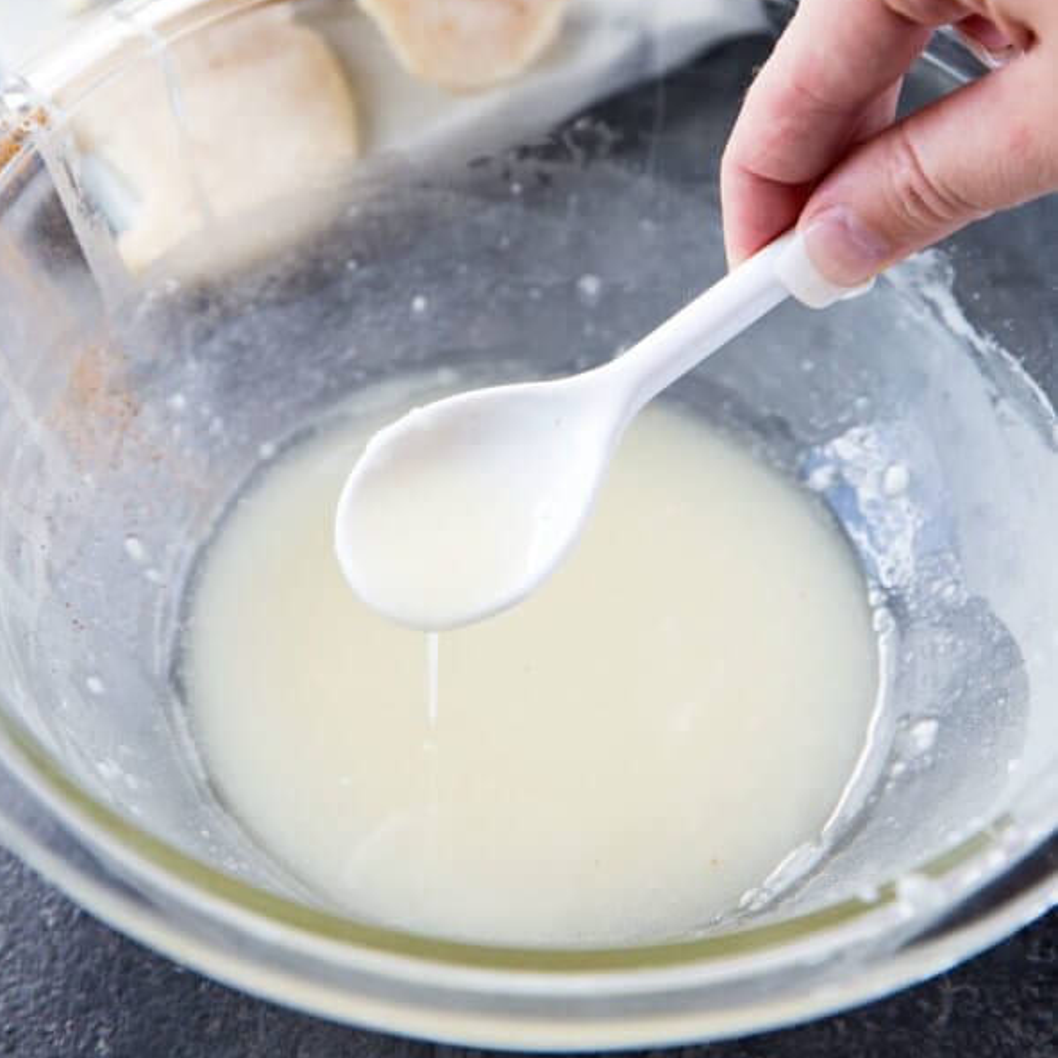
the white plastic spoon seen at (526, 460) depth value - 560mm.
object width the white plastic spoon seen at (526, 460) - 29mm.
